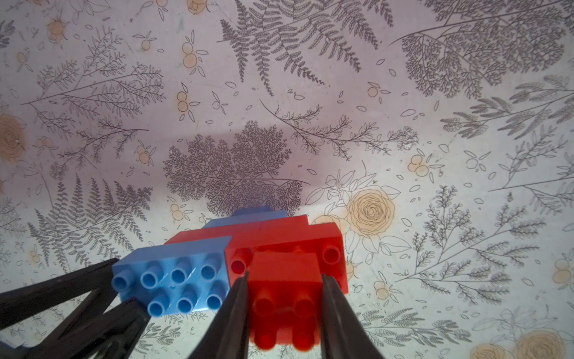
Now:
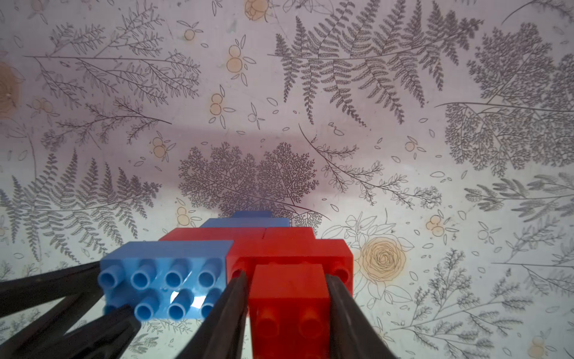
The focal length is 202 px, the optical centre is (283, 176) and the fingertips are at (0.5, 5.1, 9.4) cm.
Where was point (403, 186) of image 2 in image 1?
[375, 134]
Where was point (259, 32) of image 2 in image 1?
[204, 24]
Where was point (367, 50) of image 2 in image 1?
[308, 8]
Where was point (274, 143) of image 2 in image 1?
[241, 124]
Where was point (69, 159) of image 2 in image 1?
[74, 184]
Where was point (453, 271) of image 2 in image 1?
[448, 209]
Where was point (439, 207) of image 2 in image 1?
[417, 146]
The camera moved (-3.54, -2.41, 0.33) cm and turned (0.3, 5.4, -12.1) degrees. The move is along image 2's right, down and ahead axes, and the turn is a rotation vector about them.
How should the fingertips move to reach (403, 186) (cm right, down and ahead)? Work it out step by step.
In image 1: (375, 134)
Lens distortion: small
With the camera's turn undone = (375, 134) rotated by (-0.3, -5.4, 12.1) degrees = (359, 154)
Parallax in x = 359 - 403 = -44 px
Pixels from centre = 359 - 283 = 76 px
Depth = (focal length * move right - pixels from centre * move ahead) / parallax = (202 * (-3.54) - 76 * 0.33) / (-44) = (-715.08 - 25.08) / (-44) = -740.16 / (-44) = 16.8 cm
Right of the camera = (x - centre x) * depth / focal length = (403 - 283) * 16.8 / 202 = 10.0 cm
Down from the camera = (y - centre y) * depth / focal length = (186 - 176) * 16.8 / 202 = 0.8 cm
From the fingertips = (right, down, depth) - fingertips = (10.0, 0.8, 16.8) - (0.5, 5.1, 9.4) = (9.5, -4.3, 7.4) cm
Between the fingers? no
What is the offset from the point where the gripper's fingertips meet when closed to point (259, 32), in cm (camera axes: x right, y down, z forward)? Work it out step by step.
In image 1: (204, 24)
Lens distortion: small
With the camera's turn undone = (204, 24) rotated by (-0.3, -5.4, 12.1) degrees = (217, 5)
Parallax in x = 217 - 259 = -42 px
Pixels from centre = 217 - 283 = -66 px
Depth = (focal length * move right - pixels from centre * move ahead) / parallax = (202 * (-3.54) - (-66) * 0.33) / (-42) = (-715.08 - (-21.78)) / (-42) = -693.3 / (-42) = 16.5 cm
Right of the camera: about -2.0 cm
Down from the camera: about -10.9 cm
From the fingertips = (right, down, depth) - fingertips = (-2.0, -10.9, 16.5) - (0.5, 5.1, 9.4) = (-2.5, -16.0, 7.1) cm
Between the fingers? no
